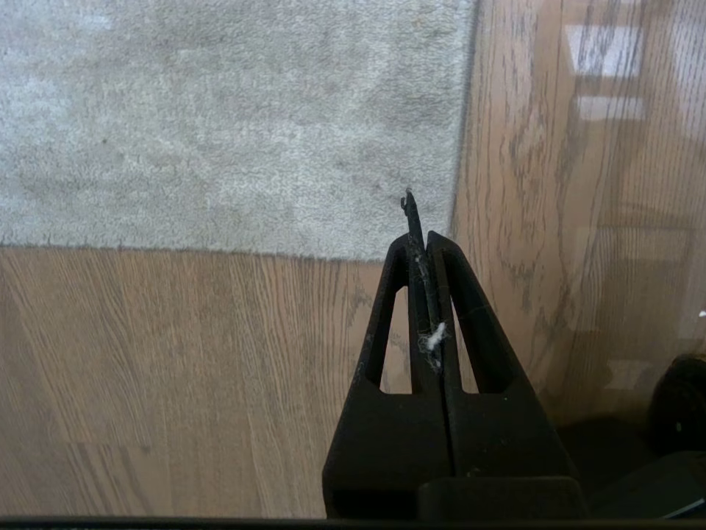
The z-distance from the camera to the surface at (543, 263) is 19.2in.
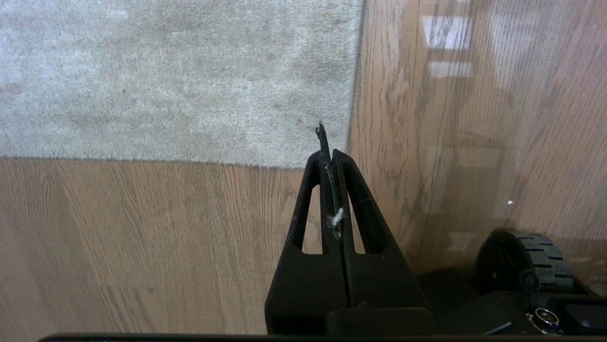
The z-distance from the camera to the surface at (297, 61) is 16.6in.
